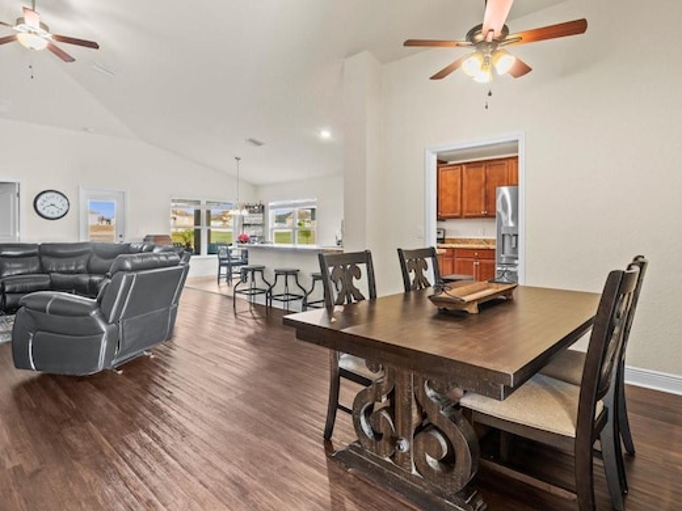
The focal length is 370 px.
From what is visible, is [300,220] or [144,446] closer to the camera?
[144,446]

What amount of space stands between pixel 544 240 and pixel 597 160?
773 mm

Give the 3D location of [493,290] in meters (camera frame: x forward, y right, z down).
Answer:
(2.04, 0.83, 0.18)

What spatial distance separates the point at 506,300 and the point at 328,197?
7153 millimetres

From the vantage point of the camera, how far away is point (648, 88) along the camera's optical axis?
112 inches

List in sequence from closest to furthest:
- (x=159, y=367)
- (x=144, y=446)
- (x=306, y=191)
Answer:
(x=144, y=446)
(x=159, y=367)
(x=306, y=191)

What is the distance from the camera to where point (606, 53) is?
299 cm

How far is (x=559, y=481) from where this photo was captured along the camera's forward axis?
5.95 feet

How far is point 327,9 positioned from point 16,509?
13.7ft

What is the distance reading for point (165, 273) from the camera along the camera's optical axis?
10.6 feet

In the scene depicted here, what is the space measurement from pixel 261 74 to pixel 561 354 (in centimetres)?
468

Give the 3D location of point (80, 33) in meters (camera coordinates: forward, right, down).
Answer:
(4.83, -3.51, -3.00)

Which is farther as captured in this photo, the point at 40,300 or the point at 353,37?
the point at 353,37

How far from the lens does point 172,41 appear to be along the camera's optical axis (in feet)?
14.8

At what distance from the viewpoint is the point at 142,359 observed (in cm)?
348

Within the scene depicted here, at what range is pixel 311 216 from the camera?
9.60 meters

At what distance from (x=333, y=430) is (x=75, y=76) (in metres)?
7.33

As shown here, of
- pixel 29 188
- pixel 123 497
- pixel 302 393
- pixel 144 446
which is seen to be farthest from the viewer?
pixel 29 188

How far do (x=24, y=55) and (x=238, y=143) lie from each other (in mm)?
3498

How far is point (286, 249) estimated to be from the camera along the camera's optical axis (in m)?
5.43

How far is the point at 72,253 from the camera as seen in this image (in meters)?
5.93

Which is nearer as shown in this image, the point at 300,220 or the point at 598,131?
the point at 598,131

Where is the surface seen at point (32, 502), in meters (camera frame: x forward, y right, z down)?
(1.63, -1.34, 1.07)
